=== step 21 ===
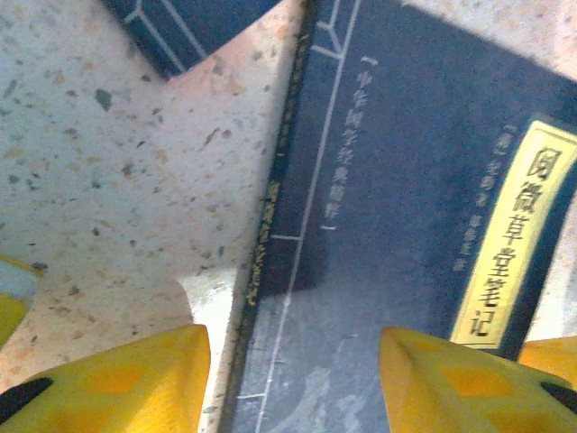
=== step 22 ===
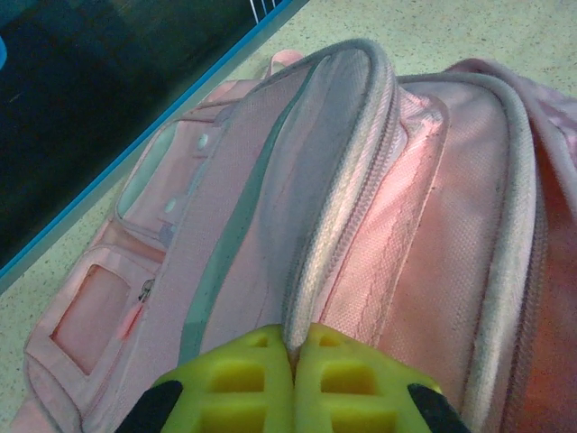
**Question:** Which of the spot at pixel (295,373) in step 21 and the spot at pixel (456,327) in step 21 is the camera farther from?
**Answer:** spot at pixel (456,327) in step 21

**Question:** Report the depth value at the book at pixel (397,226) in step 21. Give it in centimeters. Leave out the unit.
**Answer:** 11.4

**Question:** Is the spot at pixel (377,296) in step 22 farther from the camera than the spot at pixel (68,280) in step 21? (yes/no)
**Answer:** Yes

